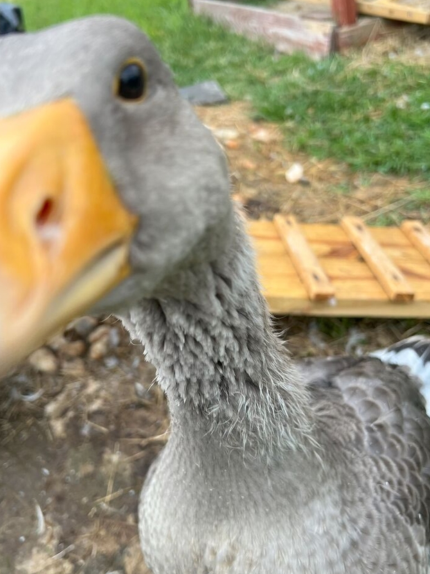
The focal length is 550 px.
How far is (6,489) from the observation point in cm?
213

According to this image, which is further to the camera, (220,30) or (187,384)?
(220,30)

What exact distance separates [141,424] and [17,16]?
148 inches

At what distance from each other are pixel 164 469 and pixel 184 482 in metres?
0.13

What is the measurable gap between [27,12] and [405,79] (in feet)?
20.8

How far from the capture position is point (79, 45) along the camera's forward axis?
0.60m

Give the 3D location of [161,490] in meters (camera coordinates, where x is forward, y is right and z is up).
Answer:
(1.28, -0.13, -0.48)

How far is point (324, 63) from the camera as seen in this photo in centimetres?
481

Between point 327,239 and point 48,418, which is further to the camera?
point 327,239

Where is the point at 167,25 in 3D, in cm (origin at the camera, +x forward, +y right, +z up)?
(637, -55, 301)

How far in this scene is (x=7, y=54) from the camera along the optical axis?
0.63 meters

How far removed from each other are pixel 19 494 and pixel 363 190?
2.63m

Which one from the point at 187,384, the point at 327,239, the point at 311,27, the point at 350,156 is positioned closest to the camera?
the point at 187,384

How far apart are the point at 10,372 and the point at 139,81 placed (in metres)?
0.36

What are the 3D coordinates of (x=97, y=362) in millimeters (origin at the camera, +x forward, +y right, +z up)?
(2538, -549, -354)

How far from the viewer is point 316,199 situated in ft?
11.4

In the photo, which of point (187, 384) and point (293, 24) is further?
point (293, 24)

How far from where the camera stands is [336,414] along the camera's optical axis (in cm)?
143

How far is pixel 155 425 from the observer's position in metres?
2.32

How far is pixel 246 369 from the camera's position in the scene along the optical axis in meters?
0.99

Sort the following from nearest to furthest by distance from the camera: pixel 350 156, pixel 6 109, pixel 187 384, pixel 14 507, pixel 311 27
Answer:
1. pixel 6 109
2. pixel 187 384
3. pixel 14 507
4. pixel 350 156
5. pixel 311 27

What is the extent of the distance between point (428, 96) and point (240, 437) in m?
3.89

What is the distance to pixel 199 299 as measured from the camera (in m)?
0.85
